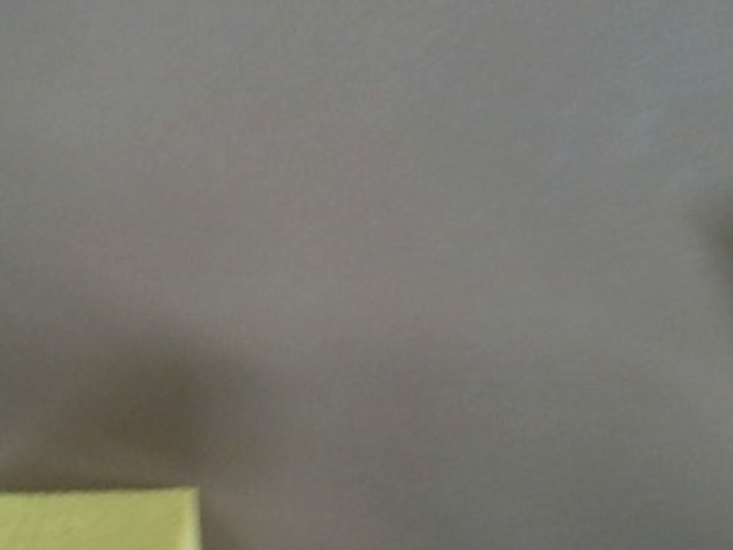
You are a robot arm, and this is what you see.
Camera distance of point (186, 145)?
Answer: 21.2 cm
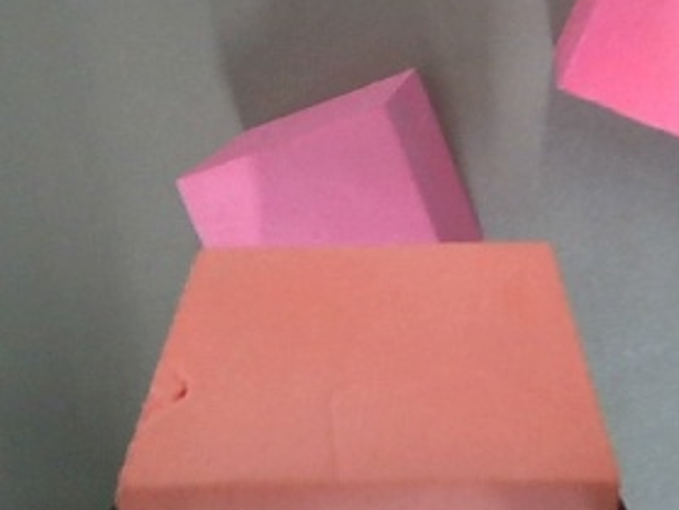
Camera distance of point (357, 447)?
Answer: 12.2 cm
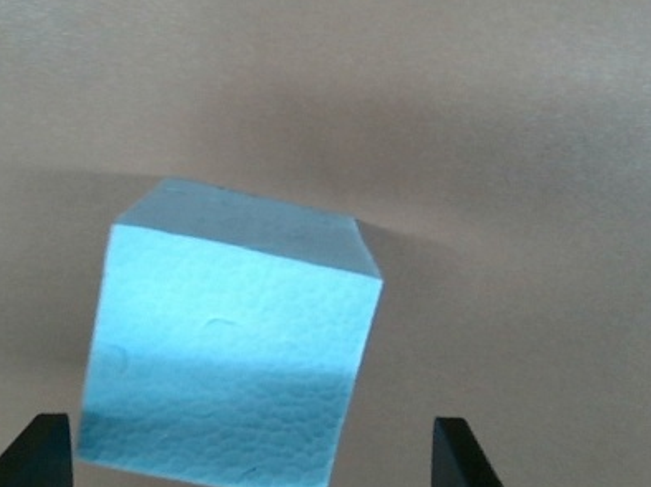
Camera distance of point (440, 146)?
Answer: 19.5 cm
